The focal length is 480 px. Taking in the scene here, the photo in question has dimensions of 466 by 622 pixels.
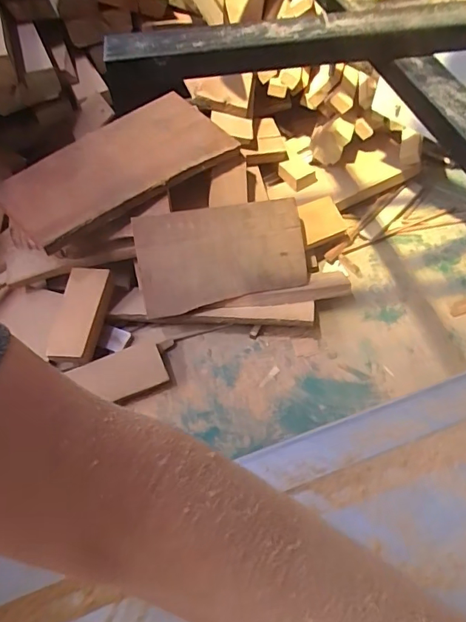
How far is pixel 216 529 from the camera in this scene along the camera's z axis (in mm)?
209

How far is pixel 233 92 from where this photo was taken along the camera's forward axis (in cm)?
130.3

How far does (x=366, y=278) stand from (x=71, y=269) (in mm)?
846

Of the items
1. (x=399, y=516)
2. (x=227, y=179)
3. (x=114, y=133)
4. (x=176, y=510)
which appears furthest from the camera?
(x=227, y=179)

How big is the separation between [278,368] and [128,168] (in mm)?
643

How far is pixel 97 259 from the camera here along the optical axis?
4.173 feet

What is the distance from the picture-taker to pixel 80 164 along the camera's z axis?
1.229 m

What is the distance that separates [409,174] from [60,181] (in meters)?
1.038

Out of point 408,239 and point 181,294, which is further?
point 408,239

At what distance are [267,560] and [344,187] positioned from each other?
135.4 cm

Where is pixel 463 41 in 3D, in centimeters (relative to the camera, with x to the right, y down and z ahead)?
(31.3, -36.6, 64.7)

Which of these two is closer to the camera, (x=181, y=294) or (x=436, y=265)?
(x=181, y=294)

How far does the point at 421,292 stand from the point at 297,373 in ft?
1.439

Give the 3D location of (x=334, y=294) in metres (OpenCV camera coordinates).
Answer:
(0.273, -0.043, 1.280)

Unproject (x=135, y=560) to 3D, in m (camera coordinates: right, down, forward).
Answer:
(-0.043, 0.109, 0.208)

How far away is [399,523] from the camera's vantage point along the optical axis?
13.09 inches

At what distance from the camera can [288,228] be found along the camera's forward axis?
4.084ft

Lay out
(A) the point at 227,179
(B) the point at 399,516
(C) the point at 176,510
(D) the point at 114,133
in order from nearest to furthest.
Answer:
(C) the point at 176,510 < (B) the point at 399,516 < (D) the point at 114,133 < (A) the point at 227,179

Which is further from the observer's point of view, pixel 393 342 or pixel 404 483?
pixel 393 342

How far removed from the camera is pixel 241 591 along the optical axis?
213 mm

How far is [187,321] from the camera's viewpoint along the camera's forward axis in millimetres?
1298

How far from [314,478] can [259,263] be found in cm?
95.6

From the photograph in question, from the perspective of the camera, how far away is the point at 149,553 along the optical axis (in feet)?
0.682
